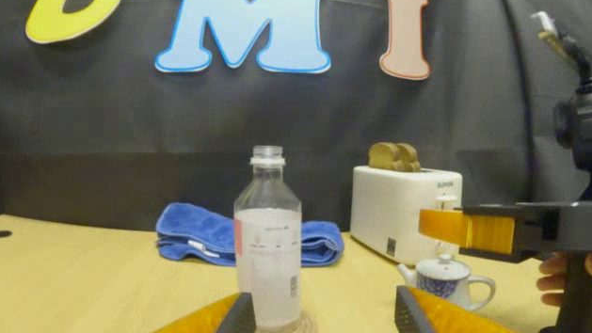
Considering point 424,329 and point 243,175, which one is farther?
point 243,175

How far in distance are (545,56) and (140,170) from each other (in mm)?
999

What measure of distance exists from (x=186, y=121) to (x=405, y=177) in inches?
17.66

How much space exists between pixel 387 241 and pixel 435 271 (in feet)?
0.750

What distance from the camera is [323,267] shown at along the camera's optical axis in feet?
1.558

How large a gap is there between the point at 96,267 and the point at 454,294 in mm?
497

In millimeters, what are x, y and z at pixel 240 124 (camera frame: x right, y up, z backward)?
(-117, 99, -618)

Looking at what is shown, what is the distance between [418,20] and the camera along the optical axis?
2.080 ft

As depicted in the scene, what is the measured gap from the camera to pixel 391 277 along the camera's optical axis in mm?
426

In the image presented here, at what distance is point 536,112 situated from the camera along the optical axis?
1.773 ft

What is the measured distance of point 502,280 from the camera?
1.160 feet

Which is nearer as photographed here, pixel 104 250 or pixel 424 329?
pixel 424 329

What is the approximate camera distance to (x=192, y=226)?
0.540 m

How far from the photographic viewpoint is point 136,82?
580 millimetres

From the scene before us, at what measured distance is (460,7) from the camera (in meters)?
0.613

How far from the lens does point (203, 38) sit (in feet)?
1.969

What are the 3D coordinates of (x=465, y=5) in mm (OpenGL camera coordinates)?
(454, 505, -614)

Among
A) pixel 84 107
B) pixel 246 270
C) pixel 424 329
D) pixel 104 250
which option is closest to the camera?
pixel 424 329

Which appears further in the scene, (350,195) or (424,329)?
(350,195)

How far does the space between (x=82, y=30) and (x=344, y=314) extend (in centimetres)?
87.6

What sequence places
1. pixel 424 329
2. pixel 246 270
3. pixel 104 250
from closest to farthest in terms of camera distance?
pixel 424 329
pixel 246 270
pixel 104 250

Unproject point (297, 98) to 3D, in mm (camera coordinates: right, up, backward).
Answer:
(3, 168, -635)

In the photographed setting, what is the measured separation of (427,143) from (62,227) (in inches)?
34.62
